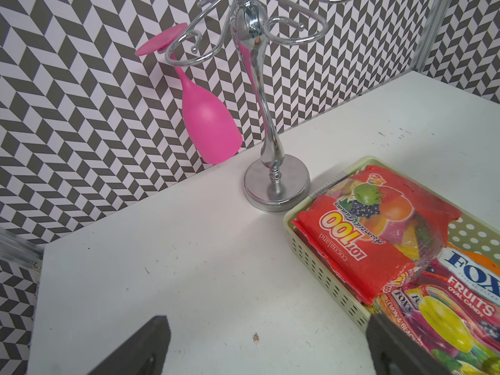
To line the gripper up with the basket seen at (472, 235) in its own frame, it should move 302 millimetres to the right and 85 millimetres down.
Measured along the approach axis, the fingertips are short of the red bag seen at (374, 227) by 161 millimetres.
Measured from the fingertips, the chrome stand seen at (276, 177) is 364 millimetres away.
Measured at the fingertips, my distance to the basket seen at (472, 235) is 362 millimetres.
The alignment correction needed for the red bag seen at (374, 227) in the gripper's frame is 146 millimetres to the right and 59 millimetres down.
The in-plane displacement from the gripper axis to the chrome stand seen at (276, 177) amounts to 40 millimetres to the right and 72 millimetres down.
